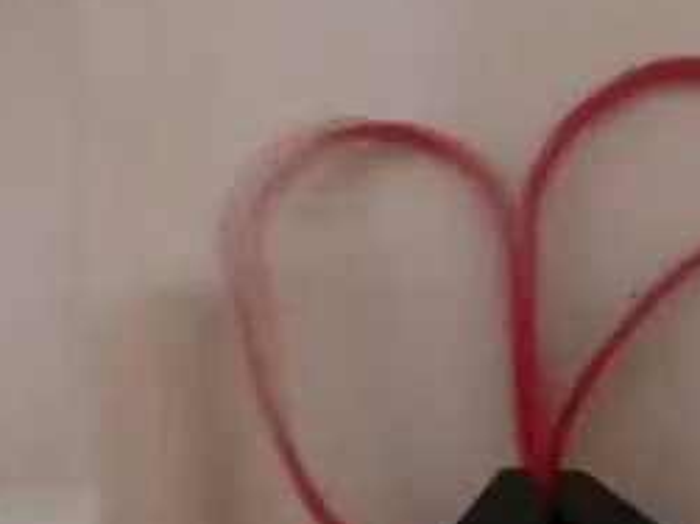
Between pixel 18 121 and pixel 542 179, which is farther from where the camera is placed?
pixel 18 121

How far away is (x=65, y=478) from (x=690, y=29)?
99mm

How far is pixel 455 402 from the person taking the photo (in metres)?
0.110

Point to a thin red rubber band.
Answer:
(525, 330)

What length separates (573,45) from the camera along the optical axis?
11.4 centimetres

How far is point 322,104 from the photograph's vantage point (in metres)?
0.121

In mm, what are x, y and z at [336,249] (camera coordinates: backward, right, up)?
(-117, -1, 1)

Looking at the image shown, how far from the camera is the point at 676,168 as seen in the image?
0.107 metres

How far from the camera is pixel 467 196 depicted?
0.374 feet

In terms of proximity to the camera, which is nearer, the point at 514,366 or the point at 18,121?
the point at 514,366

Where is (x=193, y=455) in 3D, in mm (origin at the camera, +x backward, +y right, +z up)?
(-118, -20, -25)

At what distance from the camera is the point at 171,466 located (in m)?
0.118

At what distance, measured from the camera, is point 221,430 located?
4.62 inches

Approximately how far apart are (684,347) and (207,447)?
61mm

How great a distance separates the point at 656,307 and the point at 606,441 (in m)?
0.017

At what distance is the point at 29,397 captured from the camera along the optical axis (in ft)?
0.412

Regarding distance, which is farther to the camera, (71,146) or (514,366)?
(71,146)

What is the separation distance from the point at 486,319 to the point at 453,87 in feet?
0.098
